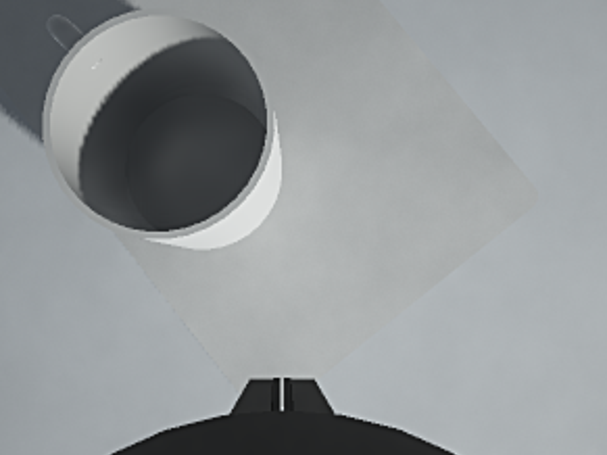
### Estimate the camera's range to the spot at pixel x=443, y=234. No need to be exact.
33 cm

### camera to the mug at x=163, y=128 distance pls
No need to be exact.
32 cm

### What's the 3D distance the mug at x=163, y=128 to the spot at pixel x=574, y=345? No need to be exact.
26 cm

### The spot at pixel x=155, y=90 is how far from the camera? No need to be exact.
30 cm

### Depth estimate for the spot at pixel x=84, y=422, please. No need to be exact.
32 cm

